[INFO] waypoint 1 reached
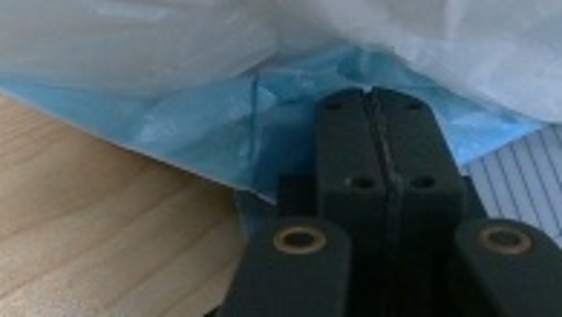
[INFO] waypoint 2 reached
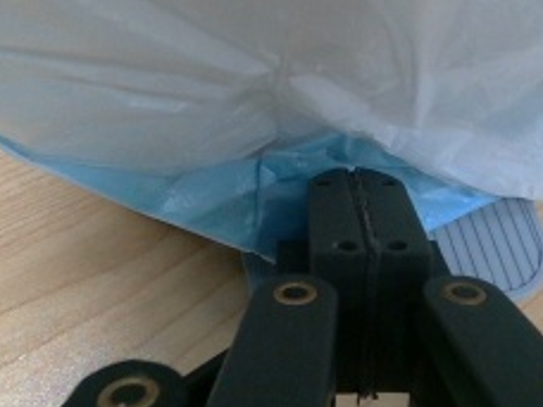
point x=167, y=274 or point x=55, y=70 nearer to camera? point x=55, y=70
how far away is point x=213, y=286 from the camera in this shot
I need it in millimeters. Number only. 125
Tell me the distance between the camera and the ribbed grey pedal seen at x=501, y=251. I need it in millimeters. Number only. 116
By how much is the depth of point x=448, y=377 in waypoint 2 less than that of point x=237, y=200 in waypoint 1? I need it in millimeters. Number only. 62
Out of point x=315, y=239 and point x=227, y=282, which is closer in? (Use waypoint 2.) point x=315, y=239
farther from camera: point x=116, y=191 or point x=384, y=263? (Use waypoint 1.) point x=116, y=191
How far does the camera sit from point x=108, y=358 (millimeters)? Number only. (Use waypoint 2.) 116
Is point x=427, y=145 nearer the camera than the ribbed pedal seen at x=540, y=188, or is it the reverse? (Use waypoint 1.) point x=427, y=145
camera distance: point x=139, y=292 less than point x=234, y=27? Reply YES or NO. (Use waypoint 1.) NO.
